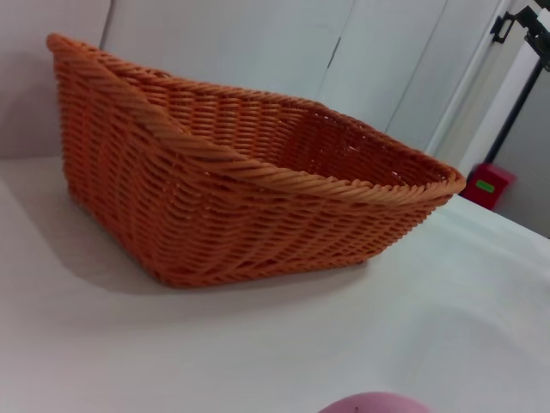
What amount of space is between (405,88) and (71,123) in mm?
856

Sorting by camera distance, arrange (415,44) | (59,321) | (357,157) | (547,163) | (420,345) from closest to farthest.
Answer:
(59,321), (420,345), (357,157), (415,44), (547,163)

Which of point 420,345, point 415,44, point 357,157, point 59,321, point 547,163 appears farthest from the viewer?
point 547,163

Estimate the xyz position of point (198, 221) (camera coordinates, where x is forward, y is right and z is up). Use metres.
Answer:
(0.275, -0.037, -0.007)

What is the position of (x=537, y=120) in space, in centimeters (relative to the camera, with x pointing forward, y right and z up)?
(238.6, 121.0, 39.7)

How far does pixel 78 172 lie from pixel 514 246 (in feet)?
1.89

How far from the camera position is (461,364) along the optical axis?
36.0cm

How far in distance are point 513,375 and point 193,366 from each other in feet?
0.79

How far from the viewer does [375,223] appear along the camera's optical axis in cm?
36.0

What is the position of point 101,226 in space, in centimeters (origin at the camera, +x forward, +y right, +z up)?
(35.4, -11.3, -1.2)

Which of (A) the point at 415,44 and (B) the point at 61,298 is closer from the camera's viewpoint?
(B) the point at 61,298

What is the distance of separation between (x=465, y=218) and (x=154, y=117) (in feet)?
1.93

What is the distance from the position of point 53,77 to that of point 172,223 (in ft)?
0.67

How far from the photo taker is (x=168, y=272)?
30.5cm

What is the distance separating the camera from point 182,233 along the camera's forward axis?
28.3cm

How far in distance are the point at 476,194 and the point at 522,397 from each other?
2.23 m

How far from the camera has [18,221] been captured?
32.5 centimetres

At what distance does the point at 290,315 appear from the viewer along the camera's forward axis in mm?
336

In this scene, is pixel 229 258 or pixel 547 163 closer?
pixel 229 258

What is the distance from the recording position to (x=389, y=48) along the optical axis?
890 mm

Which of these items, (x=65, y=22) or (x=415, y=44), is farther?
(x=415, y=44)

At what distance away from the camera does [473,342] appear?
0.40 m

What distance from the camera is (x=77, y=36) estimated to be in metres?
0.41
